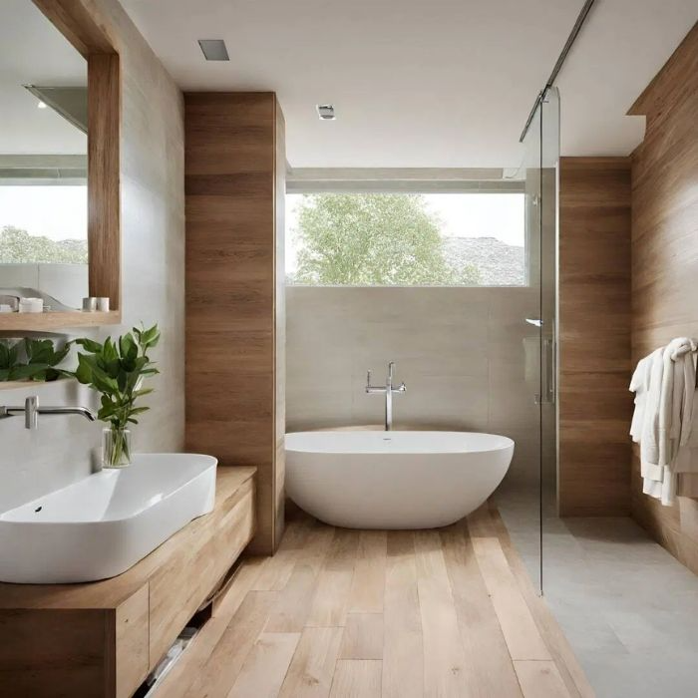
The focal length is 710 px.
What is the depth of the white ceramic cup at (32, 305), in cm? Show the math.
Edges: (18, 305), (43, 305)
Physical size: about 7.5 cm
Size in pixels = 43 - 18 = 25 px
Depth = focal length * physical size / size in pixels = 710 * 7.5 / 25 = 213.0 cm
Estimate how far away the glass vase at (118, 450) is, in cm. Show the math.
Edges: (112, 427), (112, 468)
Physical size: about 15.7 cm
Size in pixels = 468 - 427 = 41 px
Depth = focal length * physical size / size in pixels = 710 * 15.7 / 41 = 271.9 cm
